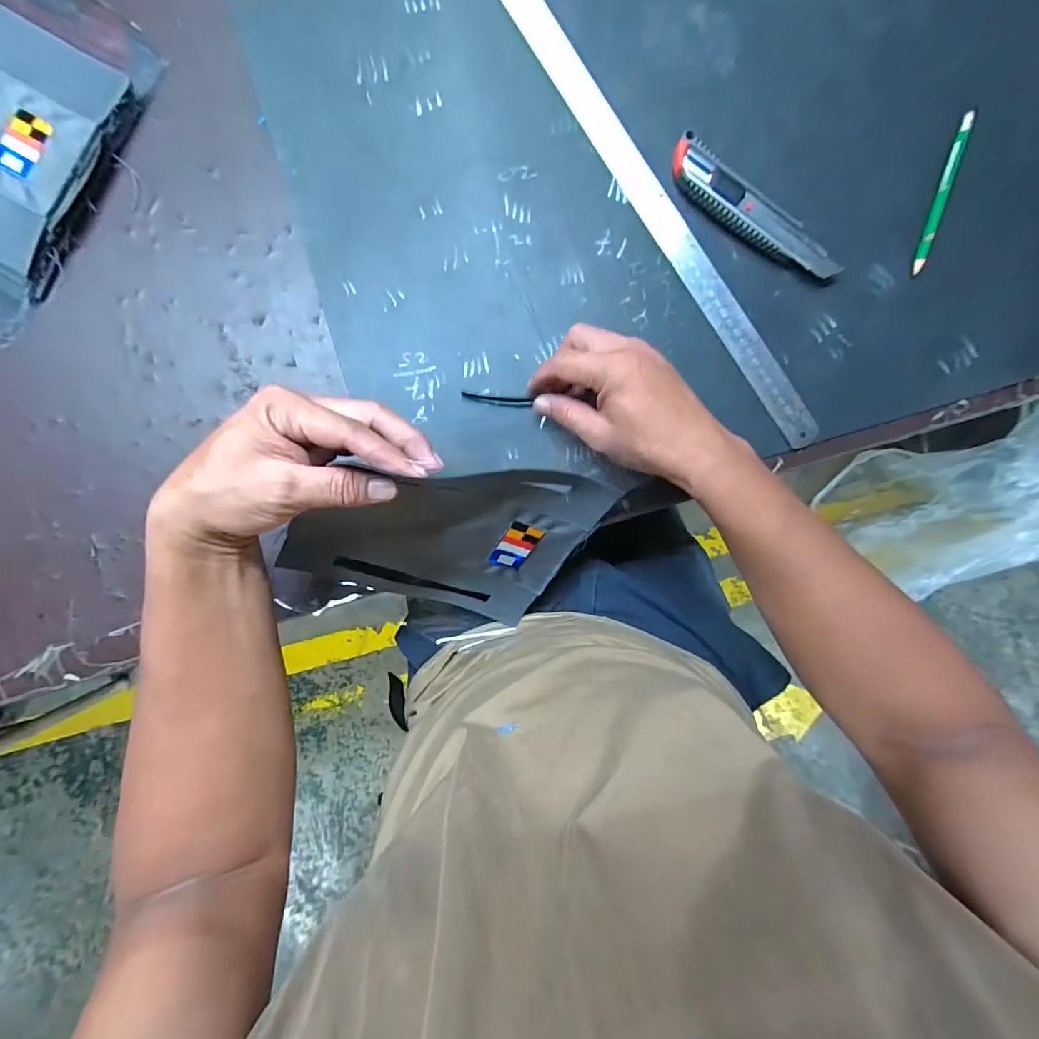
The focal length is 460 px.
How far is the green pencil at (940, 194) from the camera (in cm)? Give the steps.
Opposite edges: (971, 109), (914, 278)
Real size parallel to the image plane ≈ 15.0 cm
Size in pixels = √((971 - 914)² + (278 - 109)²) = 178 px
Depth = focal length · real size / size in pixels = 460 · 15.0 / 178 = 38.8 cm
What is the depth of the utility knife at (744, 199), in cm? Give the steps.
Opposite edges: (674, 149), (832, 281)
Real size parallel to the image plane ≈ 16.9 cm
Size in pixels = √((832 - 674)² + (281 - 149)²) = 206 px
Depth = focal length · real size / size in pixels = 460 · 16.9 / 206 = 37.7 cm
